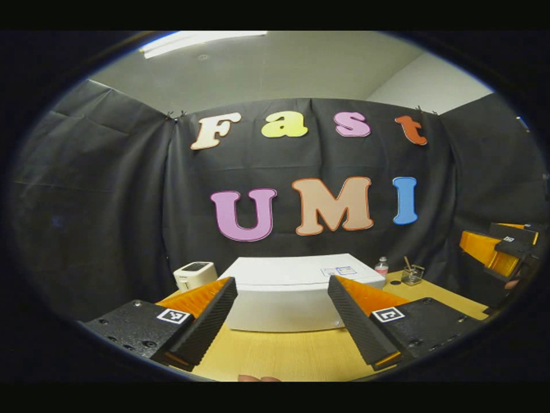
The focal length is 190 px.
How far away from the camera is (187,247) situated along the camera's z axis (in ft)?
2.627

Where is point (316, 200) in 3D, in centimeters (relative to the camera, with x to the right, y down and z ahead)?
(17.3, -2.9, 75.0)

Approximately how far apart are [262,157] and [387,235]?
0.699 metres

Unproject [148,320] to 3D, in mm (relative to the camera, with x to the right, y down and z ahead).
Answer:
(-59, 59, 53)

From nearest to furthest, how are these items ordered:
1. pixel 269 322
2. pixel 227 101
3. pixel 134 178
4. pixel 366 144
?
pixel 269 322
pixel 134 178
pixel 366 144
pixel 227 101

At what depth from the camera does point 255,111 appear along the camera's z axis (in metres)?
0.794

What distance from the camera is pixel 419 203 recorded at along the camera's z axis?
0.683 m

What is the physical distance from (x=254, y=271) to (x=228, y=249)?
0.343 metres

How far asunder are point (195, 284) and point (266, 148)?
2.329 ft

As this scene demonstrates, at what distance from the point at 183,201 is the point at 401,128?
122.9 cm

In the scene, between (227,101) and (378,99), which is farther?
(227,101)

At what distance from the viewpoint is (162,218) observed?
2.643ft

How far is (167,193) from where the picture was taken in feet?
2.640

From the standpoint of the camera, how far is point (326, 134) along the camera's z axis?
773mm

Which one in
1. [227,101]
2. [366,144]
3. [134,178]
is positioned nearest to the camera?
[134,178]

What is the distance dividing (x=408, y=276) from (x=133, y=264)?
48.19 inches

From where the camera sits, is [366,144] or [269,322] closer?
[269,322]

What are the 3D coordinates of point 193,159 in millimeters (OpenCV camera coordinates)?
(-398, -264, 810)

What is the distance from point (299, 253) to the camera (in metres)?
0.755

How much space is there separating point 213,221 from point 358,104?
102.3cm

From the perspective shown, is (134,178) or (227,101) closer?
(134,178)

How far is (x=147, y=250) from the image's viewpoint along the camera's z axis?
0.701 meters

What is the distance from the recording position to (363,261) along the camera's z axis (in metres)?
0.740
